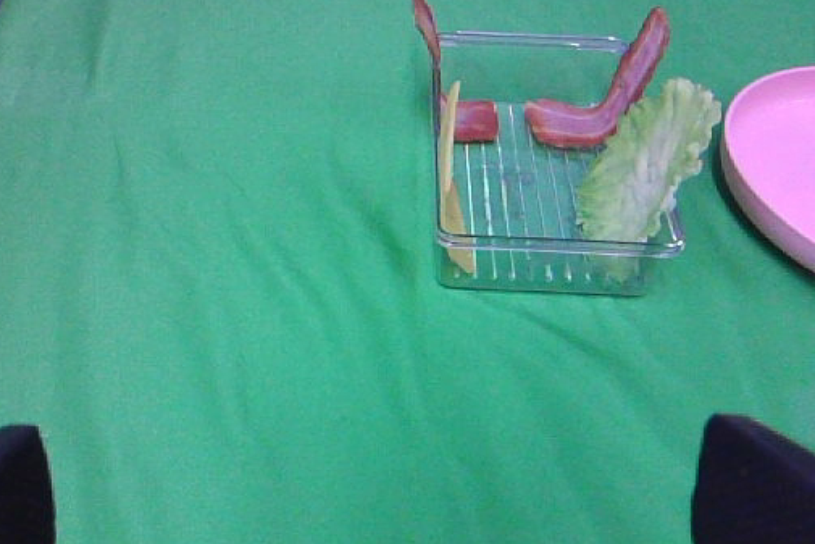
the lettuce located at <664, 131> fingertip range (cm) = 39
